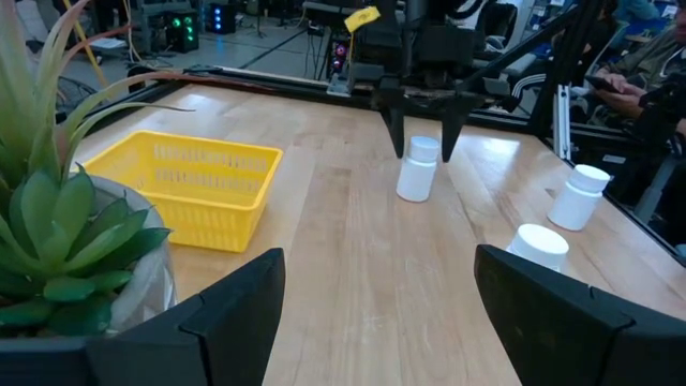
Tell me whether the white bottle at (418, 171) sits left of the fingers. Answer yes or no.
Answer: No.
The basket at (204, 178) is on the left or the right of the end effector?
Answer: Hmm, left.
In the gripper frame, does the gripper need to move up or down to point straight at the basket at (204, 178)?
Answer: In the end effector's frame, pointing straight at the basket at (204, 178) requires the gripper to move down.
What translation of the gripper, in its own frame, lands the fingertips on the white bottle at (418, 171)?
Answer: You'd move 71 mm to the right, 52 mm down and 286 mm forward.
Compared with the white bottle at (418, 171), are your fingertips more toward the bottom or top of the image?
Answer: The fingertips are closer to the bottom edge than the white bottle at (418, 171).
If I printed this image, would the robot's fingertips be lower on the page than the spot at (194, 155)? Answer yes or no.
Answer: Yes.
